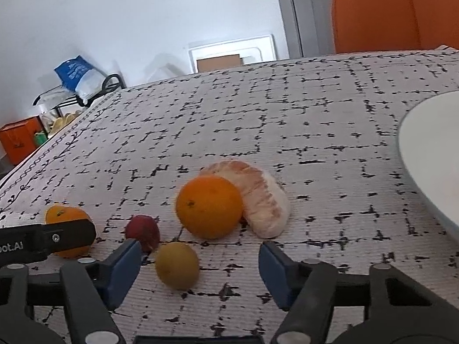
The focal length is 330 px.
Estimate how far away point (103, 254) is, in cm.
22.5
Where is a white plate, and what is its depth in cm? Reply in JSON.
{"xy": [452, 123], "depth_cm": 19.9}
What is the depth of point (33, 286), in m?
0.079
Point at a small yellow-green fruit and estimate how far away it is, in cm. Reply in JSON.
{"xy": [177, 264], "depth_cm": 17.6}
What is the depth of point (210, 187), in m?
0.202
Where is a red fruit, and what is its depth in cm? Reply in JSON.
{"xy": [143, 231], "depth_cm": 20.9}
